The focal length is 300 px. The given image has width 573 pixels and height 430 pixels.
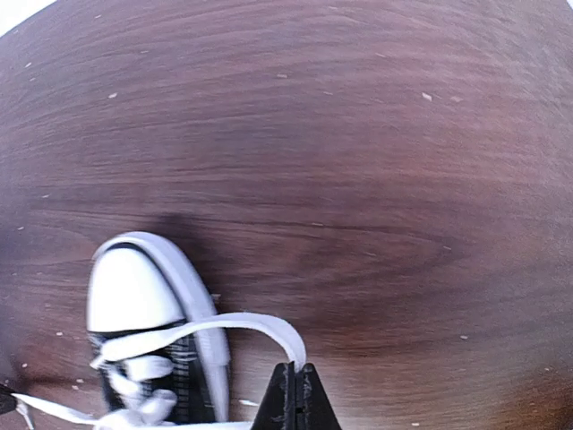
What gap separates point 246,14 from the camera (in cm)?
23.5

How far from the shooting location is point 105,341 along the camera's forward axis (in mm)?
133

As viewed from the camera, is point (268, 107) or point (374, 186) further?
point (268, 107)

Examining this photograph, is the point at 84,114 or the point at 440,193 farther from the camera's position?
the point at 84,114

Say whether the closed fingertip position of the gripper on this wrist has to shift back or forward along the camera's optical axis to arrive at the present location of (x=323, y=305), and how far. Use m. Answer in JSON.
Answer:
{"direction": "forward", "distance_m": 0.075}

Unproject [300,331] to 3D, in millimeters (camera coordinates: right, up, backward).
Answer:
(5, -67, -165)

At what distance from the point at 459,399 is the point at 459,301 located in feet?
0.204

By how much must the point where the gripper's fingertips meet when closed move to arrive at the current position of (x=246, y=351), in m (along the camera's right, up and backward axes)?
(-0.028, -0.027, -0.074)

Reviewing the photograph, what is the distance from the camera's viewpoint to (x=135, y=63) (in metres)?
0.241

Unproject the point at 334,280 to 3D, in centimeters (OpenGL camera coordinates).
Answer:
(2.5, -3.9, -17.0)

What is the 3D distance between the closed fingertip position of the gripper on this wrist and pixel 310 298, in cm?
7.8

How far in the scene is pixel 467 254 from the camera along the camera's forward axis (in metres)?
0.162

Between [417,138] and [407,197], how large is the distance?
42 mm

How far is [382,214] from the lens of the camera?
17.5 cm

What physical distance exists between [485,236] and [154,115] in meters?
0.255

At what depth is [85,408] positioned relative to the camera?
6.50 inches

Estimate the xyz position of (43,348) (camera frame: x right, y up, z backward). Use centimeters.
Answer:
(-21.2, -11.6, -18.2)

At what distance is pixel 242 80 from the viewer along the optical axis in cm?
21.4

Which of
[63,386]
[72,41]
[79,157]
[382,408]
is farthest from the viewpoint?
[72,41]

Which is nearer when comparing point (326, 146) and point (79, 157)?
point (326, 146)

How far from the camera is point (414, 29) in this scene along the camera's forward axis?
0.209m

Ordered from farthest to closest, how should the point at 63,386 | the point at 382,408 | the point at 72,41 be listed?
the point at 72,41 > the point at 63,386 > the point at 382,408

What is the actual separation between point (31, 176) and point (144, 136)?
15.1 cm

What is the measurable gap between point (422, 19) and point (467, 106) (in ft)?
0.315

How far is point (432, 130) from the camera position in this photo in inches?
7.25

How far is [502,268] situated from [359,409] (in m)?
0.122

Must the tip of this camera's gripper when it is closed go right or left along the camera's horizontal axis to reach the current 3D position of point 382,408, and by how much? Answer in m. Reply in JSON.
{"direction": "right", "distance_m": 0.052}
